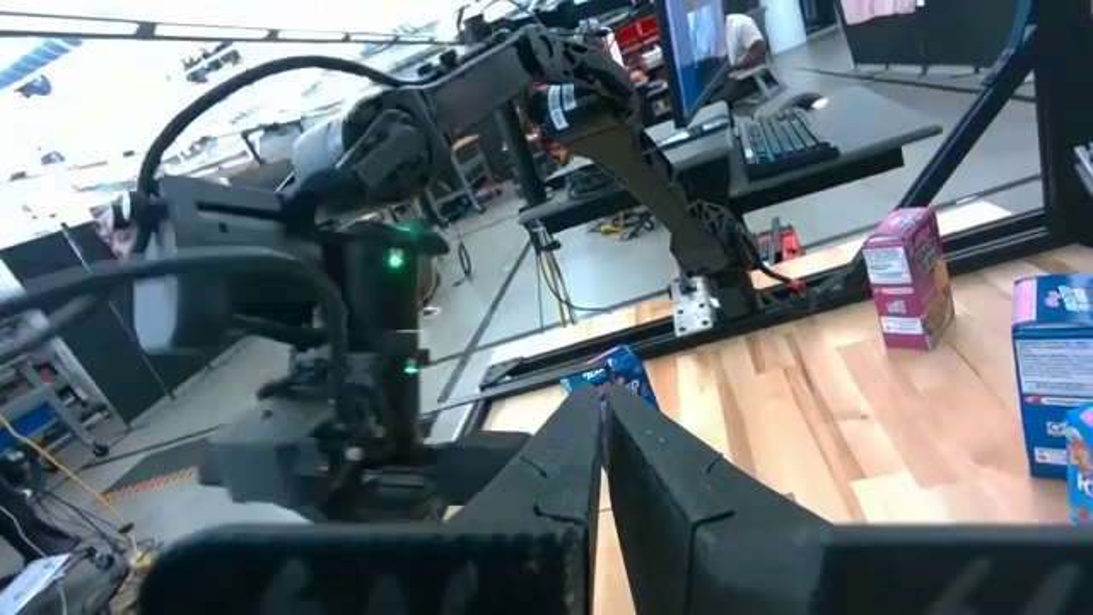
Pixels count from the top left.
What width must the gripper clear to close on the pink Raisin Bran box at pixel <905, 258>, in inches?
The span of the pink Raisin Bran box at pixel <905, 258> from edge to edge is 3.1 in.

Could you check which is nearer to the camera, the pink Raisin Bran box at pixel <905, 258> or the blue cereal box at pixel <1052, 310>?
Between the pink Raisin Bran box at pixel <905, 258> and the blue cereal box at pixel <1052, 310>, the one that comes first in depth is the blue cereal box.

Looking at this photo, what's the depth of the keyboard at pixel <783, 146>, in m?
The keyboard at pixel <783, 146> lies at roughly 1.076 m from the camera.

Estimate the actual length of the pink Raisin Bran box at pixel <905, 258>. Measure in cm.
The longest visible dimension of the pink Raisin Bran box at pixel <905, 258> is 13.8 cm.

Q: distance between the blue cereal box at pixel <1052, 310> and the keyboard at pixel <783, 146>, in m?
The distance of the blue cereal box at pixel <1052, 310> from the keyboard at pixel <783, 146> is about 0.812 m.

